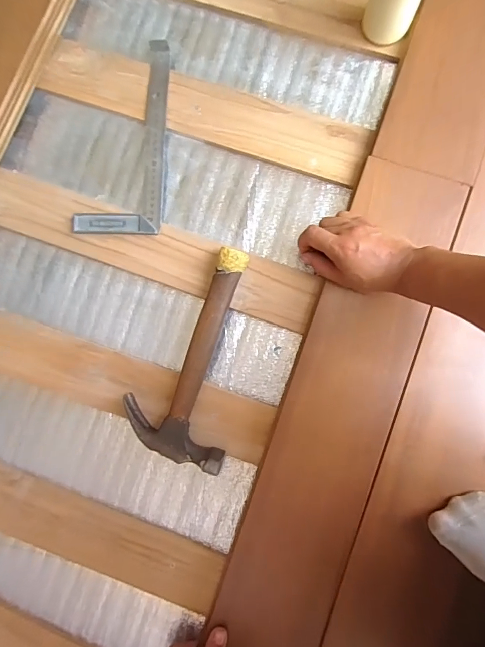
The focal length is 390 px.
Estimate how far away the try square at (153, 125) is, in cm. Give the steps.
Endpoints: (165, 39), (79, 233)
Physical size ≈ 29.1 cm
Size in pixels = sqrt((165 - 79)^2 + (233 - 39)^2) = 212 px
Distance = focal length * physical size / size in pixels = 390 * 29.1 / 212 = 53.5 cm
